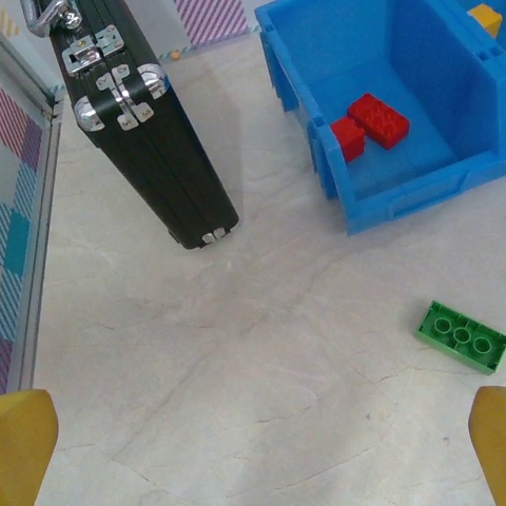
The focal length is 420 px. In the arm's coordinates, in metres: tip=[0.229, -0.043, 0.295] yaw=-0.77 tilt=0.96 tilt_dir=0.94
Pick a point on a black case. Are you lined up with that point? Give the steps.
Black case: at (154, 148)
Where the gripper would land if lowered straight down: (328, 455)
Error right in the image: about -0.098 m
Error up in the image: about 0.193 m
Image right, in the arm's axes = (cos(yaw), sin(yaw)) = (cos(-0.77), sin(-0.77)) = (0.718, -0.696)
Image up, in the arm's axes = (-sin(yaw), cos(yaw)) = (0.696, 0.718)
Move = error right * image right + error up * image up = -0.098 * (0.718, -0.696) + 0.193 * (0.696, 0.718) = (0.064, 0.207) m
Target = tip + move = (0.229, -0.043) + (0.064, 0.207) = (0.293, 0.164) m
Distance to move = sqrt(0.064^2 + 0.207^2) = 0.217 m
Lined up (within 0.02 m)? 0.217 >= 0.02, so no
